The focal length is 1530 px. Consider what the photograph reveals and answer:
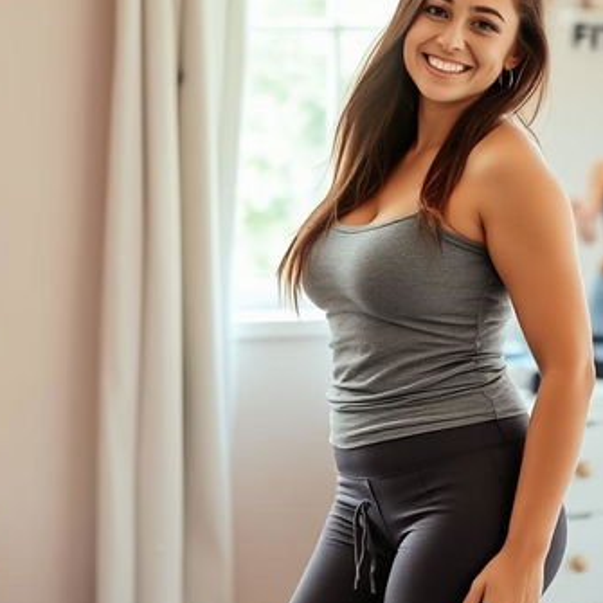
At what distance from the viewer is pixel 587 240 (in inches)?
121

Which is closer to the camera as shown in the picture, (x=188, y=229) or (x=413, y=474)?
(x=413, y=474)

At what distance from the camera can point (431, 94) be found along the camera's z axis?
1.95 meters

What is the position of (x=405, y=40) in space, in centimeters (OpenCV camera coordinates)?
(14, -35, 202)

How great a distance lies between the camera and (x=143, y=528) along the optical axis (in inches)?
124

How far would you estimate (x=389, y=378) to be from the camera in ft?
6.25

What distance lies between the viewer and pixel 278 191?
11.3 feet

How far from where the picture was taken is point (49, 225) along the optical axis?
10.4 ft

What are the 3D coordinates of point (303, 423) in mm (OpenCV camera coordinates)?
(4, 267, 3349)

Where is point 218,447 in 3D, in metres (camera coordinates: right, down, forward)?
(-0.17, 0.30, 3.19)

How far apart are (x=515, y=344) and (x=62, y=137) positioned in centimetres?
103

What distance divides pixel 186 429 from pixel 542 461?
1.48m

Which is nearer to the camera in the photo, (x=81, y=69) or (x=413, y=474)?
(x=413, y=474)

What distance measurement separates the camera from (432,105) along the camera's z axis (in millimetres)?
2025

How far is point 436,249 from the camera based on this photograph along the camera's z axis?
187 centimetres

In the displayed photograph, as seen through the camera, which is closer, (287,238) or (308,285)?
(308,285)

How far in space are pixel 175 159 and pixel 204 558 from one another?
2.77 ft

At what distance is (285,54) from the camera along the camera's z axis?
3.40m

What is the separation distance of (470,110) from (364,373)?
0.37 meters

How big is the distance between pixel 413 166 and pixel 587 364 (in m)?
0.37

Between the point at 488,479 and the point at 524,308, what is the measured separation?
0.21 meters
